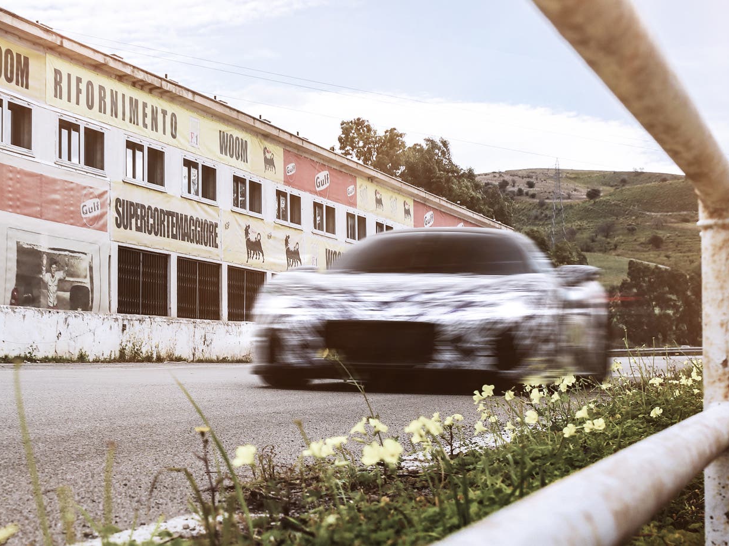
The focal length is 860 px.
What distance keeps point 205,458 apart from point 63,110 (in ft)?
67.4

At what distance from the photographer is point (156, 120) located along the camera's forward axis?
23849 mm

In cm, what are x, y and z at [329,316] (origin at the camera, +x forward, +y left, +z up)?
(657, 27, -33)

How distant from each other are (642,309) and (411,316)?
47.2m

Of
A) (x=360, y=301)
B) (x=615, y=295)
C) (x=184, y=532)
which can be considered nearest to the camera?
(x=184, y=532)

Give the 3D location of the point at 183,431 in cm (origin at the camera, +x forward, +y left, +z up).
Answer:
(432, 91, -80)

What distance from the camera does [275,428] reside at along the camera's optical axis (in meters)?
4.50

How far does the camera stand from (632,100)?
1033mm

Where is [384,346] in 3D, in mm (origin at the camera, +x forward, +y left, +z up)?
(6577, -155, -564)

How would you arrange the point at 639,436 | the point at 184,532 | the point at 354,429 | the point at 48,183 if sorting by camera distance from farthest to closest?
the point at 48,183 > the point at 639,436 > the point at 354,429 > the point at 184,532

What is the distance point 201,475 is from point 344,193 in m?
32.2

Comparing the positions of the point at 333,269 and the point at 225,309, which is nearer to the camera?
the point at 333,269

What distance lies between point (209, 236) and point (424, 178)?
36.9 meters

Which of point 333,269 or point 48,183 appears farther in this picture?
point 48,183

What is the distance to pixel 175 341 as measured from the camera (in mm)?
20622

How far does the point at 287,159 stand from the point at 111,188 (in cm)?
968

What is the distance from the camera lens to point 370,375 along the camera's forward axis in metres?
6.84

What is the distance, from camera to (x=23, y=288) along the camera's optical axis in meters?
18.9

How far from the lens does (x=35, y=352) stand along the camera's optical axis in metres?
16.5

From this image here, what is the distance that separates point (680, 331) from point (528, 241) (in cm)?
4250

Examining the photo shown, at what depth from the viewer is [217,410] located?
5436mm

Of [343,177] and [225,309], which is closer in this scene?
[225,309]

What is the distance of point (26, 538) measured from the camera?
6.98 ft
